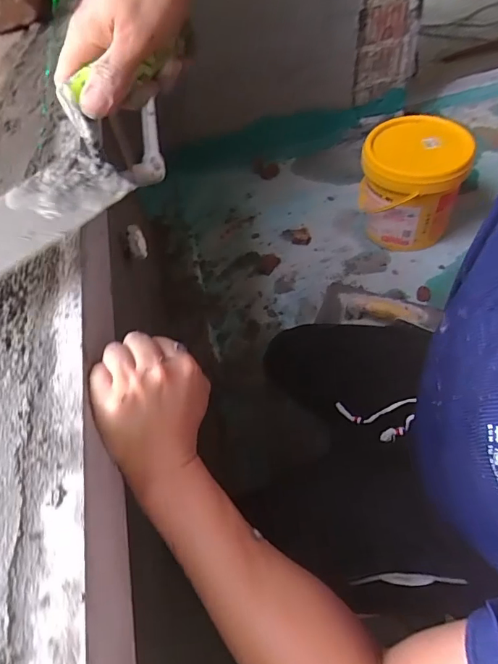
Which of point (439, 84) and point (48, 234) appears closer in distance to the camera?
point (48, 234)

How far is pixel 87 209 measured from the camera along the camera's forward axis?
36.4 cm

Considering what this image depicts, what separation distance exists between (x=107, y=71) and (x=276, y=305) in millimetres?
852

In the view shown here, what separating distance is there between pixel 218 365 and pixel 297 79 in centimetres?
88.4

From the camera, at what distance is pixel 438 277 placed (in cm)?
113.3

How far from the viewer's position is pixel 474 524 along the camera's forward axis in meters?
0.38

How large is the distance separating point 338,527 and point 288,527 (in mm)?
65

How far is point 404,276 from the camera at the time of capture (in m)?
1.15

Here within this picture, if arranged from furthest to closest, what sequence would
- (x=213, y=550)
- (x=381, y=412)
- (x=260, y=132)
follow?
1. (x=260, y=132)
2. (x=381, y=412)
3. (x=213, y=550)

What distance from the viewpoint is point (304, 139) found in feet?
4.83

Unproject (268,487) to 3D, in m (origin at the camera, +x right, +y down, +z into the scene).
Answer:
(0.029, 0.234, 0.686)

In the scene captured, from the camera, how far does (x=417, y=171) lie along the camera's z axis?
3.353 feet

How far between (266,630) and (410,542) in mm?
284

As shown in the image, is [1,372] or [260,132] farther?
[260,132]

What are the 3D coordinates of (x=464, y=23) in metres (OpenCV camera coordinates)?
(0.947, -1.358, 2.010)

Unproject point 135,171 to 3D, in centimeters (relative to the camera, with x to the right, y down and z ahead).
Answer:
(-18.3, -25.9, 73.8)

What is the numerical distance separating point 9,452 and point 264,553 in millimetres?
189

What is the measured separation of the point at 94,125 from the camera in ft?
1.15

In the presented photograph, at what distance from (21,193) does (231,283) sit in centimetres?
83.0

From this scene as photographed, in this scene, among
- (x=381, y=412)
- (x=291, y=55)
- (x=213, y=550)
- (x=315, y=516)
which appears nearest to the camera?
(x=213, y=550)

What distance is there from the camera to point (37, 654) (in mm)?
228

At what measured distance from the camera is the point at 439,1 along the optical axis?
7.085 feet

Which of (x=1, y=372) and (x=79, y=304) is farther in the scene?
(x=79, y=304)
